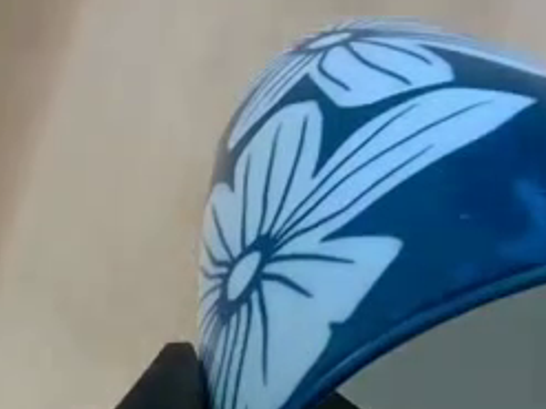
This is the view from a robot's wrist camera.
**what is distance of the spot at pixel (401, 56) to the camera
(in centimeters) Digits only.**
12.0

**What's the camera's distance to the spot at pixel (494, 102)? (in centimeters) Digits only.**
9.9

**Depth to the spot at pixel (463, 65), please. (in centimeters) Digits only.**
11.4

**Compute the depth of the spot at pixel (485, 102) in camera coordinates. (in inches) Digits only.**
3.9

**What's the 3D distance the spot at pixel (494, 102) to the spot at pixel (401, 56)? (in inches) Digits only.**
1.0

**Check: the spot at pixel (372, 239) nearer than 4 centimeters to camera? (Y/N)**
N

